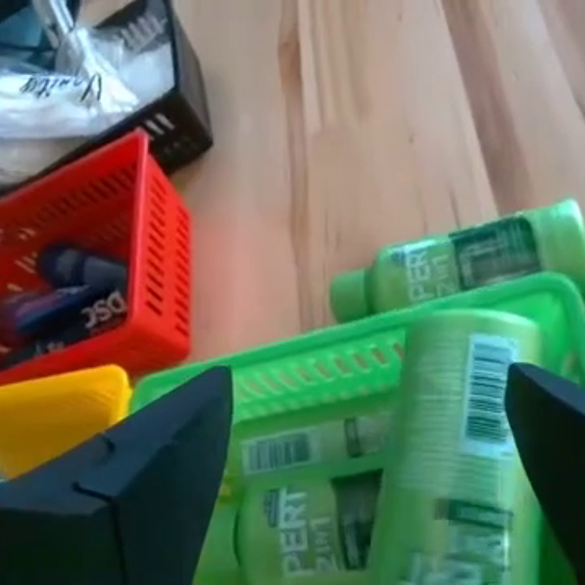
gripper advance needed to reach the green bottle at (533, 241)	3 inches
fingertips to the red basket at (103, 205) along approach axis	7 inches
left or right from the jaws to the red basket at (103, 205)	left
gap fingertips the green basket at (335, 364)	3 inches
